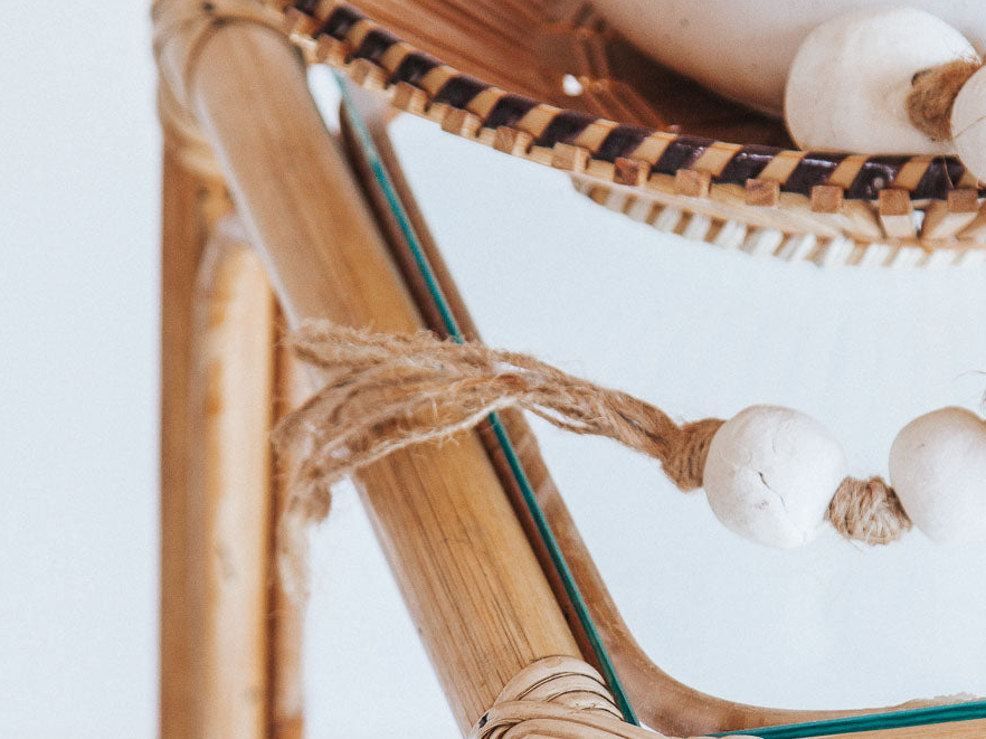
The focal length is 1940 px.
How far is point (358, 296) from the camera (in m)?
0.40
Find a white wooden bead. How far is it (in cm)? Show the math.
Position in the image: (868, 79)
Edge pixels: (792, 135), (946, 24)
Apparent span = √((946 − 792)² + (135 − 24)²) = 190 px
Actual span ≈ 3.4 cm
Distance from the camera = focal length × actual span / apparent span = 1940 × 3.4 / 190 = 34.7 cm
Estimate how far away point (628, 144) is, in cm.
32.5
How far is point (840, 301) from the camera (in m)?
0.41
